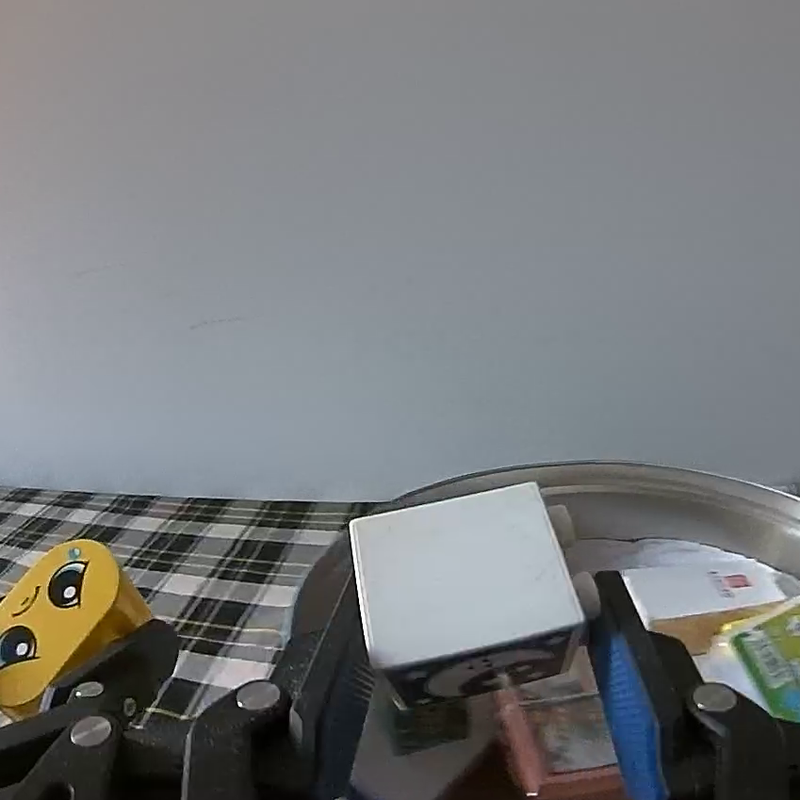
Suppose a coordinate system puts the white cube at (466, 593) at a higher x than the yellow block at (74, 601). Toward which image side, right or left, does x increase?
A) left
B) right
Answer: B)
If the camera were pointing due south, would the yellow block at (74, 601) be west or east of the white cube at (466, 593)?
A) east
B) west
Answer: A)
